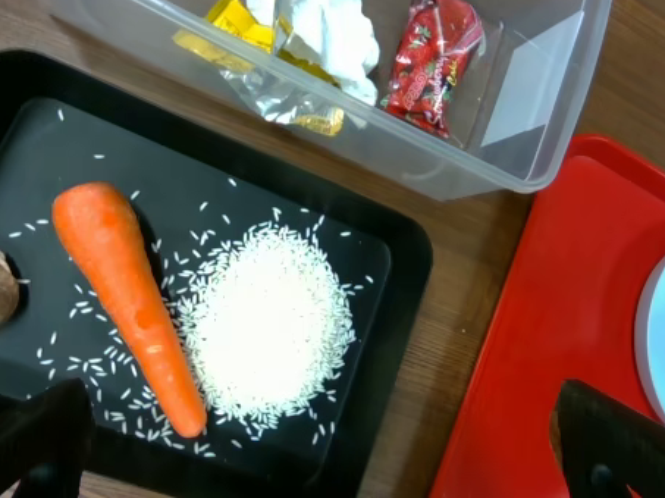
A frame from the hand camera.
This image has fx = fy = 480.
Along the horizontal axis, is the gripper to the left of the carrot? no
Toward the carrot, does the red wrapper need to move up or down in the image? down
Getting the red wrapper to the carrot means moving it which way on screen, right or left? left
